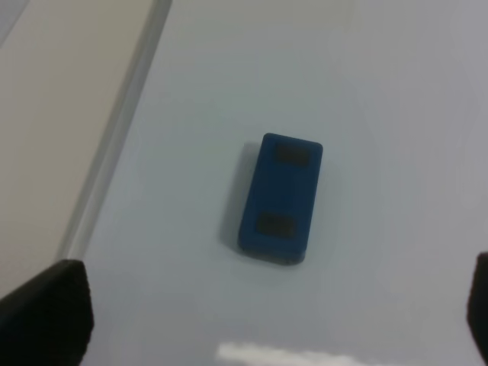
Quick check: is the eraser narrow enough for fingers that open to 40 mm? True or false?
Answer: False.
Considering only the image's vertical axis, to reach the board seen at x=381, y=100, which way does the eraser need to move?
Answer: up
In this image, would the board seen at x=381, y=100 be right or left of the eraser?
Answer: right
